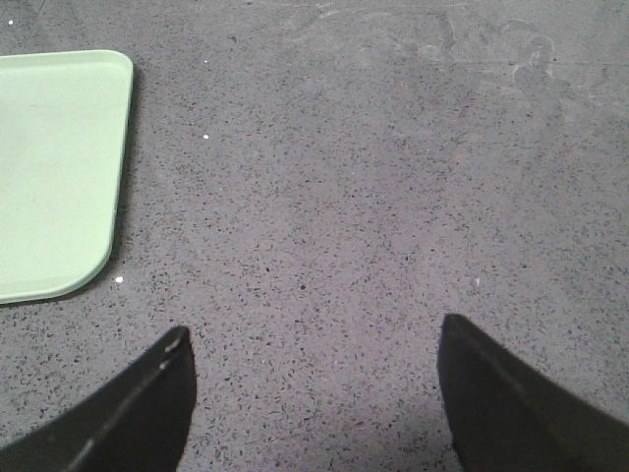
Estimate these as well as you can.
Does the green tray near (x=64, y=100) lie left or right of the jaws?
Looks like left.
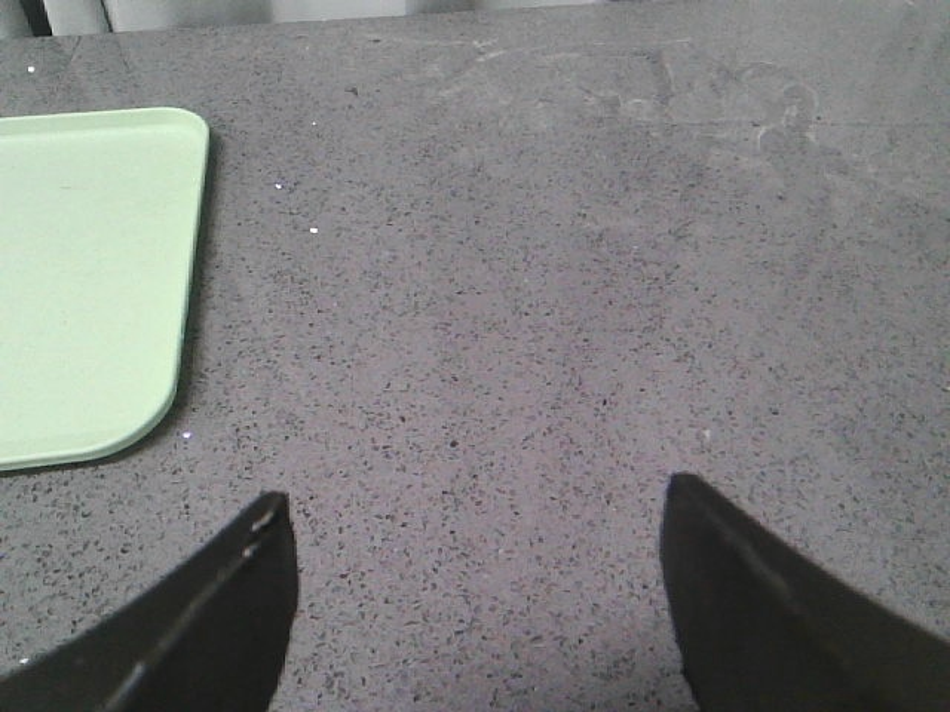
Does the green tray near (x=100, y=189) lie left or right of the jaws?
Looks like left.
